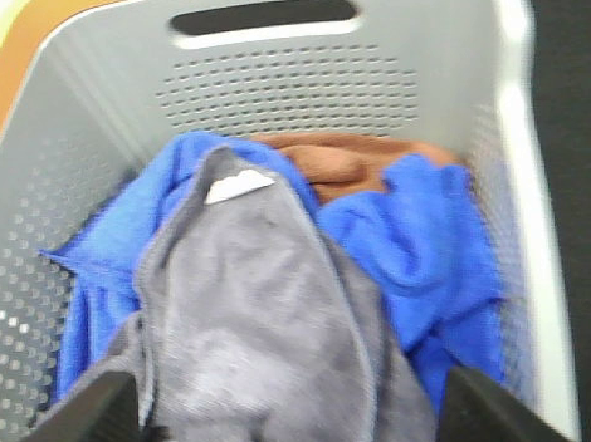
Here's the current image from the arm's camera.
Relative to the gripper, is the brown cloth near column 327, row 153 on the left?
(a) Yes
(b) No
b

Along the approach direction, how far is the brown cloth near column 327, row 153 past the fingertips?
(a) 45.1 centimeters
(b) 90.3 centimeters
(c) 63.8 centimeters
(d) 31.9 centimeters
d

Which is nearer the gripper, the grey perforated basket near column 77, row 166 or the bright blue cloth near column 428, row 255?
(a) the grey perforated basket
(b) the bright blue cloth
b

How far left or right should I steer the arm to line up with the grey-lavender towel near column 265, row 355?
left 0.8 centimeters

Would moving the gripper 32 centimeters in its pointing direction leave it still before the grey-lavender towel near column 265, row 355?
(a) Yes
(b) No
b

